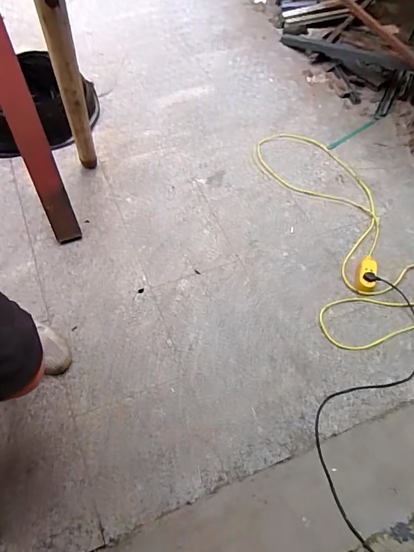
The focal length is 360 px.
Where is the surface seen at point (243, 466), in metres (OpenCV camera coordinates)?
(0.086, 0.461, 0.815)

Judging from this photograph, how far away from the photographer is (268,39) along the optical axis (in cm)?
187.1

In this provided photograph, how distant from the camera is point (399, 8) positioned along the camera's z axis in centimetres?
222.3

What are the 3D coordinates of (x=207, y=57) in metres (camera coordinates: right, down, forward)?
(0.006, -0.954, 1.787)

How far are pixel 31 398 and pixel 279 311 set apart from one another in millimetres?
706

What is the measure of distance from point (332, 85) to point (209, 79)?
539mm

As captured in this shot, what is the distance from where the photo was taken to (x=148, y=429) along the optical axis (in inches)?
33.86

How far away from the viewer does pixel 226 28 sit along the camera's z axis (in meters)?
1.905

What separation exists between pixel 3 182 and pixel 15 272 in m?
0.379

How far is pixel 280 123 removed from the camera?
1.549 m

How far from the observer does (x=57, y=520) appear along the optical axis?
2.450 ft

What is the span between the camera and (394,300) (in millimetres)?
1088

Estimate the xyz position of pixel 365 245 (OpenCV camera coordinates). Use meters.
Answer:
(0.527, -0.088, 1.212)

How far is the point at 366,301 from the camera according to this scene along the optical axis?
1082 mm

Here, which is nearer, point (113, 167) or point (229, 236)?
point (229, 236)

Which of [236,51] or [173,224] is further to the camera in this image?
[236,51]

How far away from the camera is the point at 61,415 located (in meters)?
0.873

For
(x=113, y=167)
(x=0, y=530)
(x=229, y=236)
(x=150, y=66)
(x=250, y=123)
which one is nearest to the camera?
(x=0, y=530)

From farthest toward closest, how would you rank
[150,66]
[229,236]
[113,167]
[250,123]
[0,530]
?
1. [150,66]
2. [250,123]
3. [113,167]
4. [229,236]
5. [0,530]

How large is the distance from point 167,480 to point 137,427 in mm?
146

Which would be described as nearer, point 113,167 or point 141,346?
point 141,346

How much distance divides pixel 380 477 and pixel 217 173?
1.095 metres

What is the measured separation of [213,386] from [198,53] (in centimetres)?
153.4
